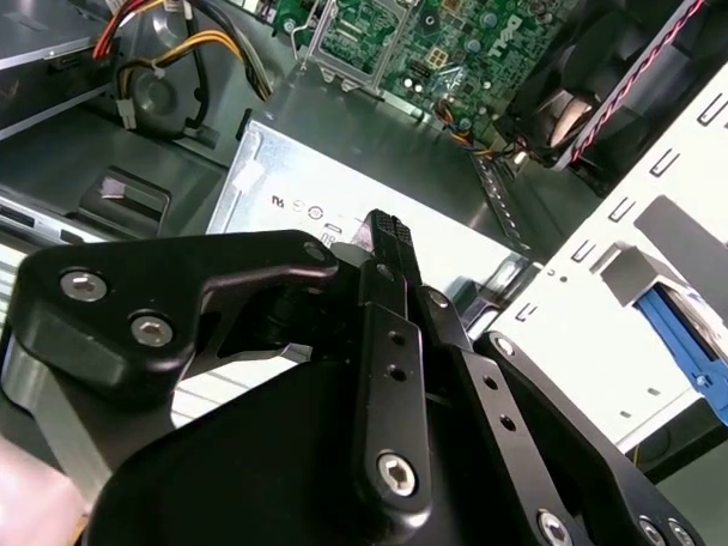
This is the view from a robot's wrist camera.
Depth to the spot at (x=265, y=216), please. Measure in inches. 8.4 in
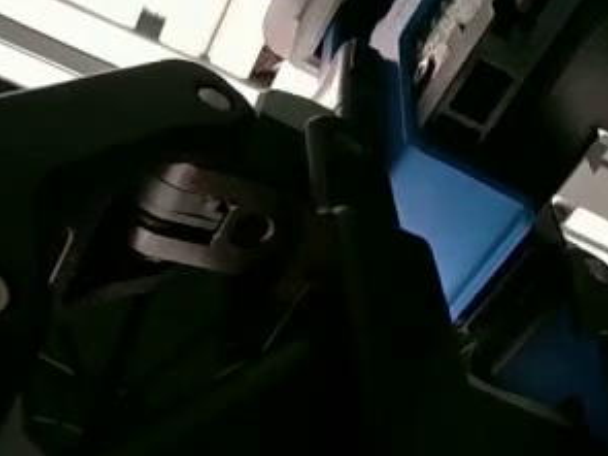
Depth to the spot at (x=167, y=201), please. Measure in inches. 4.1 in
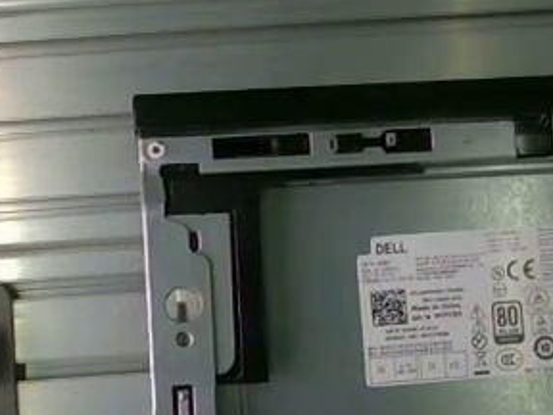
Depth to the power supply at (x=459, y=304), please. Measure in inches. 8.9 in
